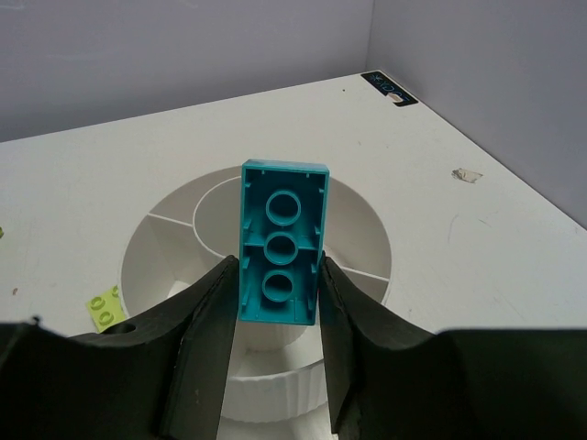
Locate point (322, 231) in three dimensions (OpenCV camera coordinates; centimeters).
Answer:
(1.1, 0.2, 13.3)

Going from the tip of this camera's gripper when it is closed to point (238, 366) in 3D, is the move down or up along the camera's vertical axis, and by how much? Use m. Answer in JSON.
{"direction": "down", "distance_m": 0.076}

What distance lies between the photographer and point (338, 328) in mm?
85

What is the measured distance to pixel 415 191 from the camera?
1.212 ft

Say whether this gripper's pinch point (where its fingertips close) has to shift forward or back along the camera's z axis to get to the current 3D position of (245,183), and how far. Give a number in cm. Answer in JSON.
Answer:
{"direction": "back", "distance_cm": 2.1}

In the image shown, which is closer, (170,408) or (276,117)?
(170,408)

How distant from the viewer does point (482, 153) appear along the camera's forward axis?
41.2 cm

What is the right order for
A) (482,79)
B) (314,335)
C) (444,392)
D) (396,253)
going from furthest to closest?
(482,79), (396,253), (314,335), (444,392)

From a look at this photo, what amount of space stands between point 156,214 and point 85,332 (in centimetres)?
12.4

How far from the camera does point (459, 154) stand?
0.411 metres

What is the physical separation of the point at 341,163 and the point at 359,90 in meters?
0.179

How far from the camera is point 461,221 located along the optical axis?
33.9 centimetres

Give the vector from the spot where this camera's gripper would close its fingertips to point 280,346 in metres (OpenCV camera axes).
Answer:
(-0.003, 0.066, 0.096)

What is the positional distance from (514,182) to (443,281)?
0.165 m

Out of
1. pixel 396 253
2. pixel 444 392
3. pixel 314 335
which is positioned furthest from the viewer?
pixel 396 253

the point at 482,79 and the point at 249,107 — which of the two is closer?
the point at 482,79

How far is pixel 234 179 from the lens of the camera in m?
0.201

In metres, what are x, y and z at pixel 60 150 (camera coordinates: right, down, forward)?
(-0.280, -0.090, 0.427)

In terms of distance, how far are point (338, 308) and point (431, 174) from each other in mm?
335

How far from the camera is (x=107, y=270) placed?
30.3cm

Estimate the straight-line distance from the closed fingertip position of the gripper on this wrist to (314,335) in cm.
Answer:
12.3

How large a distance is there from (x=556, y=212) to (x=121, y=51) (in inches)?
21.01

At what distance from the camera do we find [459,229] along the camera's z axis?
33.3cm

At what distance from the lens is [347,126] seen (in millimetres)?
454

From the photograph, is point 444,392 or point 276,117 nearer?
point 444,392

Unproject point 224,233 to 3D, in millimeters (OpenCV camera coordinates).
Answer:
(-41, 5, 211)

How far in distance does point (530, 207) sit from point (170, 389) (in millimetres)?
385
